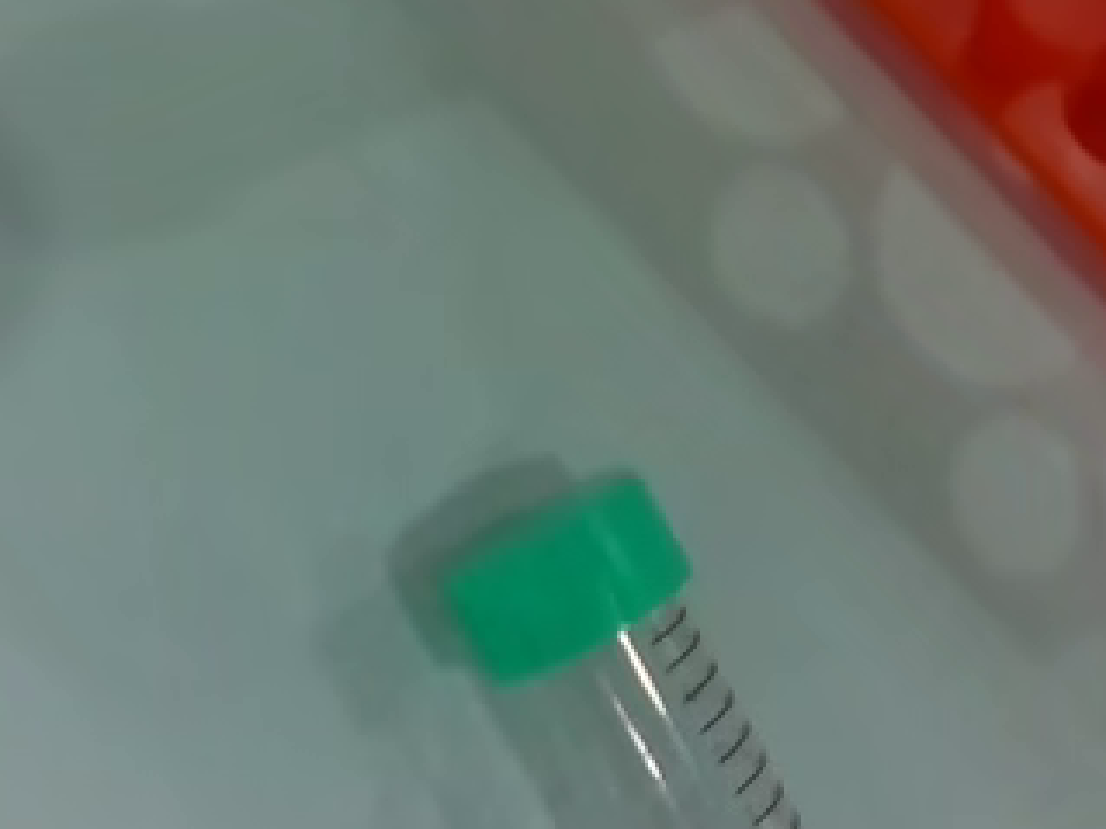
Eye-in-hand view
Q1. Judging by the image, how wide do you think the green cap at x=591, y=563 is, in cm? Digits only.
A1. 1.3

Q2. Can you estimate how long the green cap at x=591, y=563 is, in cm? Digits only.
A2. 2.1

